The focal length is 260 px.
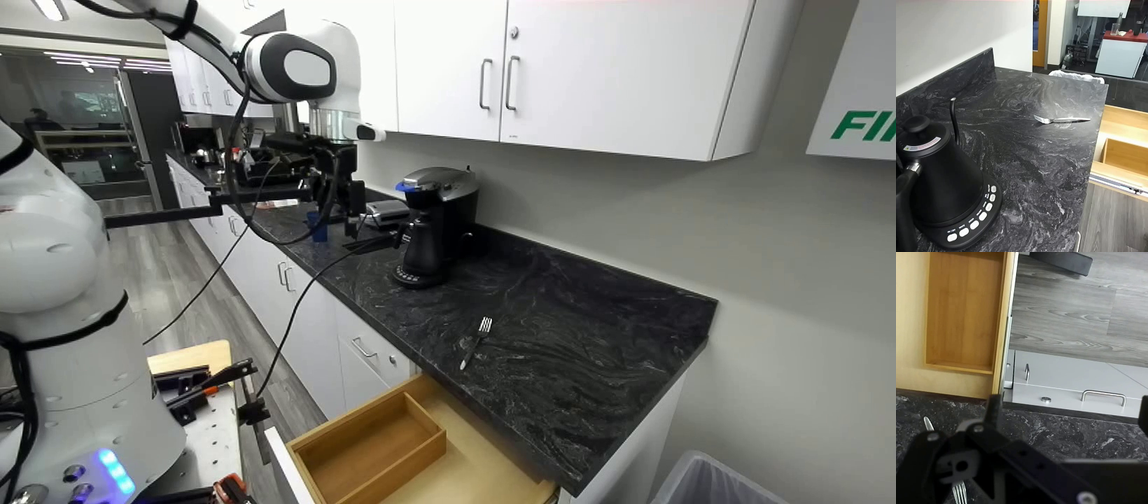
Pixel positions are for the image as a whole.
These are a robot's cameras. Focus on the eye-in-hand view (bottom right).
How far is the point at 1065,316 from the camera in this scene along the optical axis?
130.0 centimetres

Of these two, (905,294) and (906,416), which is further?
(905,294)

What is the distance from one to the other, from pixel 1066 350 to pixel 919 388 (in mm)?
872

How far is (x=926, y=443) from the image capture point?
0.10m

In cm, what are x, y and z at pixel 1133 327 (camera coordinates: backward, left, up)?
(-131.8, -57.5, 25.8)

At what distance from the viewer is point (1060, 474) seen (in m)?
0.08

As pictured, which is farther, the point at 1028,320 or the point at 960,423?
the point at 1028,320

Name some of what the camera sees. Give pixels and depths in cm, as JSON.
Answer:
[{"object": "fork", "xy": [928, 424], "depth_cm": 48.7}]

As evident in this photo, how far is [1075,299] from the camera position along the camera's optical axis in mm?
1279

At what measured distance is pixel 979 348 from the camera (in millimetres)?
599

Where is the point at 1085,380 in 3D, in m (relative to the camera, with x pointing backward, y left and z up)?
(-0.852, -0.210, -0.010)

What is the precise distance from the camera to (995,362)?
1.782 ft

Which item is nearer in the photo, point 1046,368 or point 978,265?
point 978,265

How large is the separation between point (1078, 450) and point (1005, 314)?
0.31 metres

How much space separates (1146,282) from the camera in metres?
1.26

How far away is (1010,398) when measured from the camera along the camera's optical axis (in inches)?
23.58

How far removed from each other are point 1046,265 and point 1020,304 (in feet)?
0.72

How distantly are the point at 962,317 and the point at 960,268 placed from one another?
0.339 ft
